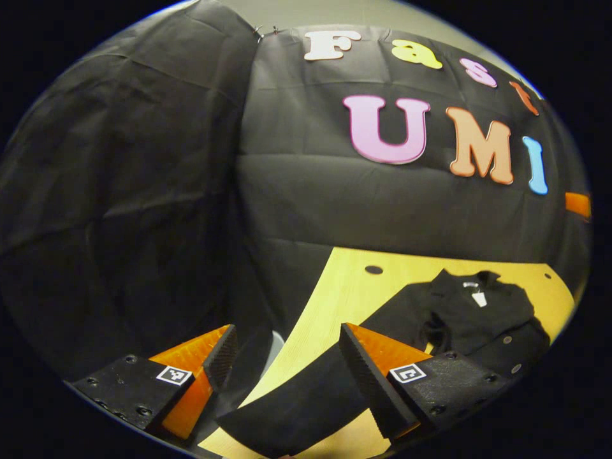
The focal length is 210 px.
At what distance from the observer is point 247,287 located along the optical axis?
0.87m

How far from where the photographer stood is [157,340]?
32.0 cm

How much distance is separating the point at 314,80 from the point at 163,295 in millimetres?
983

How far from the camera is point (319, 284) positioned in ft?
1.51

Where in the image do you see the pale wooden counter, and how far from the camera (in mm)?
(345, 287), 448 mm

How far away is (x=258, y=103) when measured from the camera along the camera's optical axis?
686 mm

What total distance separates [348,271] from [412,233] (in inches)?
13.37

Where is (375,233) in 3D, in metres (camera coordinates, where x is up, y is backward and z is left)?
(-0.017, -0.717, -0.256)

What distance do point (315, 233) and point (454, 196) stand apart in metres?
0.57

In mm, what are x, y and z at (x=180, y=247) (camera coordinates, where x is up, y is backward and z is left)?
(-49, -425, 307)

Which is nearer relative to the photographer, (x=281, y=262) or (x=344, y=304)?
(x=344, y=304)

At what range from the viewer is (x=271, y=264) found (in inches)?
34.28

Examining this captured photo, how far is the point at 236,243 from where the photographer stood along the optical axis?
818 millimetres

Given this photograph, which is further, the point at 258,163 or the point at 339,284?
the point at 258,163

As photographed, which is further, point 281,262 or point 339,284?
point 281,262

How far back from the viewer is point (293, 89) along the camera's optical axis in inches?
25.28

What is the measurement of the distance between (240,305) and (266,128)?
0.88 meters

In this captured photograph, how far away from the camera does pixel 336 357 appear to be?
24.3cm

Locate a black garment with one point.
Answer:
[473,319]
